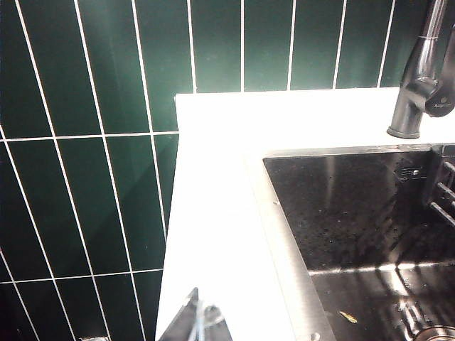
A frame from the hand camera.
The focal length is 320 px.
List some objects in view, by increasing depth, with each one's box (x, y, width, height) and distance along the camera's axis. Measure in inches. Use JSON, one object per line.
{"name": "black faucet", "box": [387, 0, 68, 139], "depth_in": 17.0}
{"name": "metal rack", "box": [423, 145, 32, 83], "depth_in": 17.3}
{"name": "black kitchen sink", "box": [264, 148, 191, 193], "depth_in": 20.4}

